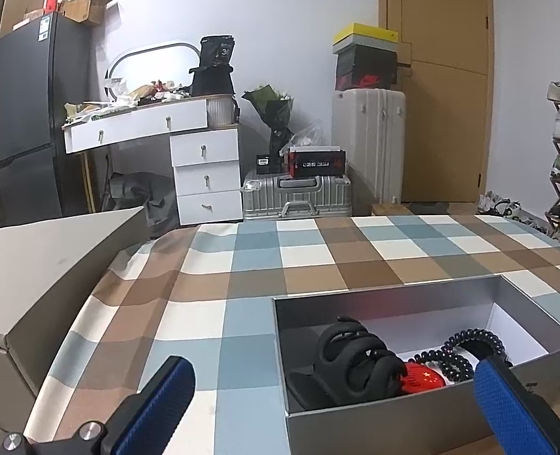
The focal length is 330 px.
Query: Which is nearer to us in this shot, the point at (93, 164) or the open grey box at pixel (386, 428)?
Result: the open grey box at pixel (386, 428)
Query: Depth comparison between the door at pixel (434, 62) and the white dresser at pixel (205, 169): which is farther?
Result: the door
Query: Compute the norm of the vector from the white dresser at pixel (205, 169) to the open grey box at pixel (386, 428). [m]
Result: about 1.57 m
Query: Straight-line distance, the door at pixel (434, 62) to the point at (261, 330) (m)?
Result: about 2.25 m
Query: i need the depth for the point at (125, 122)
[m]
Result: about 1.45 m
